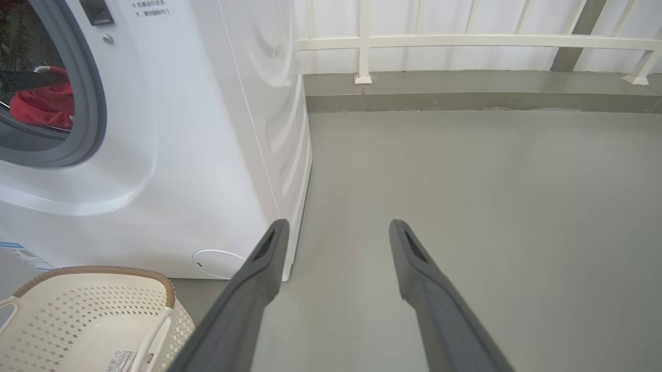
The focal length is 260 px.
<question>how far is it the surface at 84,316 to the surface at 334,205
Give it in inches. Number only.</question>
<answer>20.1</answer>
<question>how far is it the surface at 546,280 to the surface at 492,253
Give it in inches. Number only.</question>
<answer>3.7</answer>
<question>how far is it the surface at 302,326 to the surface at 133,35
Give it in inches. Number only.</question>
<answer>16.8</answer>
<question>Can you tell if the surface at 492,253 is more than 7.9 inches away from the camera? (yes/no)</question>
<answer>yes</answer>
